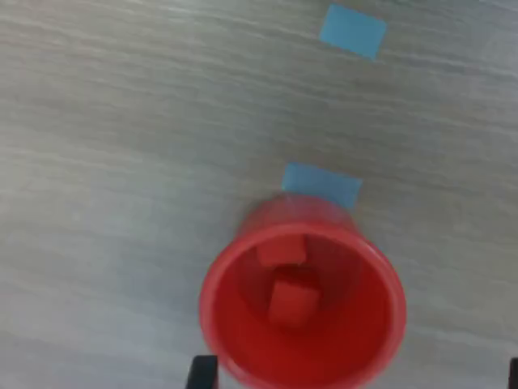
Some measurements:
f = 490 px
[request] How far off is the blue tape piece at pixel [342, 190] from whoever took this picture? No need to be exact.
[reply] About 28 cm from the camera.
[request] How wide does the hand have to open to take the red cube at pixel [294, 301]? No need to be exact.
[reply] About 3 cm across.
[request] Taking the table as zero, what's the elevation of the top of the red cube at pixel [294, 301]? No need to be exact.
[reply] It reaches 2 cm.
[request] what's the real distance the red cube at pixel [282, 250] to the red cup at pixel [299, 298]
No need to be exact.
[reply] Roughly 3 cm in a straight line.
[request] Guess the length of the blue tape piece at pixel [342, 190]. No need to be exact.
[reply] I'd guess 4 cm.
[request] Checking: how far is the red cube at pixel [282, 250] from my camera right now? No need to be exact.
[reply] The red cube at pixel [282, 250] sits about 29 cm away.
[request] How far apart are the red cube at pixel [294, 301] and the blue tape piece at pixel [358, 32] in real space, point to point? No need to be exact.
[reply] ~15 cm
